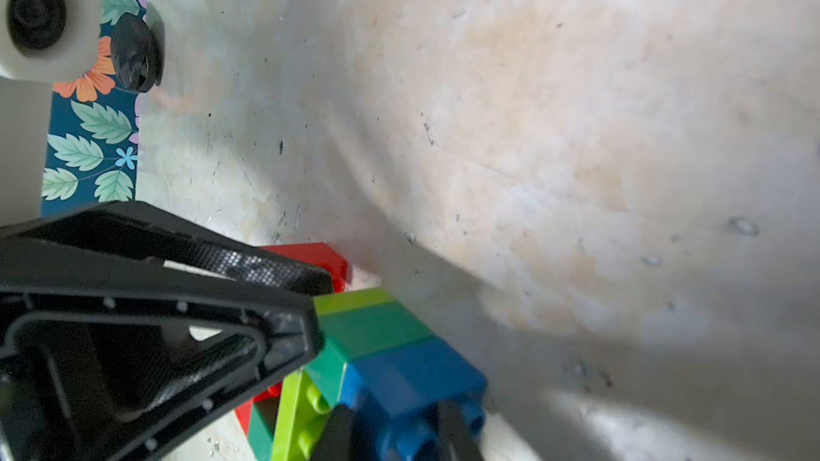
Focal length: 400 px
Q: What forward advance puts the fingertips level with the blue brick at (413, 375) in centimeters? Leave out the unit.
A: 0.6
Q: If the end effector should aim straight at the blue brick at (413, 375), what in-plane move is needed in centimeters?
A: 0.6 right and 0.9 up
